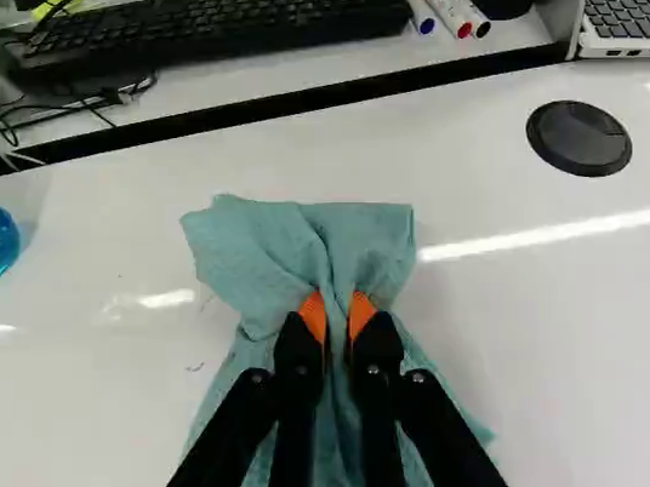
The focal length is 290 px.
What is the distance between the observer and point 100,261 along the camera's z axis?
0.252 metres

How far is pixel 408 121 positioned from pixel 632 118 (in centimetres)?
21.1

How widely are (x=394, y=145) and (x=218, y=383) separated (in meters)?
0.241

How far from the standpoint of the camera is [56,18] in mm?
372

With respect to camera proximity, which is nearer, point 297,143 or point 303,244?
point 303,244

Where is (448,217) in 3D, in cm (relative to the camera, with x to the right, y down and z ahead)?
(10.2, -2.2, 23.7)

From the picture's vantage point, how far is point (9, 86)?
32.4 centimetres

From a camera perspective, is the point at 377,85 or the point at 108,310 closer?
the point at 108,310

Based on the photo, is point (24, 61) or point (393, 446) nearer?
point (393, 446)

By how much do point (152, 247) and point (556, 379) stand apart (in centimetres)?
32.0

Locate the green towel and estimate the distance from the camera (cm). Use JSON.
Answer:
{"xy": [281, 256], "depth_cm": 17.1}

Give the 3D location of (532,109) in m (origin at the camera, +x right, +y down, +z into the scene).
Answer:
(0.202, -0.130, 0.276)

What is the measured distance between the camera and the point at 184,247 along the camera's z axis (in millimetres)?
248

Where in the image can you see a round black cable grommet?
(579,139)

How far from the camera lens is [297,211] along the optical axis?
0.582ft

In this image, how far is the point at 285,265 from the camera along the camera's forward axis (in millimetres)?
169

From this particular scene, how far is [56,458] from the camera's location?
0.616 ft

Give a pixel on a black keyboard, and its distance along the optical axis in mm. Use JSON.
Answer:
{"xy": [227, 21], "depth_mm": 323}

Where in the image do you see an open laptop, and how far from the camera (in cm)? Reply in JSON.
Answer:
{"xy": [636, 0], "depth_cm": 30.5}

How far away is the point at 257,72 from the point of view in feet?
1.077

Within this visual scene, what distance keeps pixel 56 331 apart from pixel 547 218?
40.2 cm
